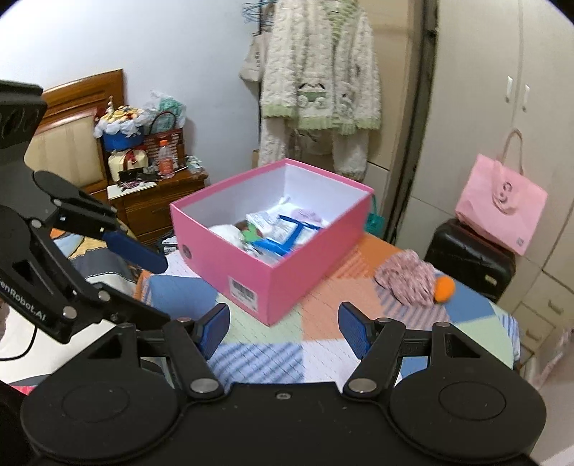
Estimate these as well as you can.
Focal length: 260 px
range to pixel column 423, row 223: 107.9 cm
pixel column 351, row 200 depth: 49.2 cm
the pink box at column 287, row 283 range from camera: 32.3 cm
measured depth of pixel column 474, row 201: 75.5 cm
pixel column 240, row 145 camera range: 155.7 cm
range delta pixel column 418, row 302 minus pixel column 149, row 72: -63.3 cm
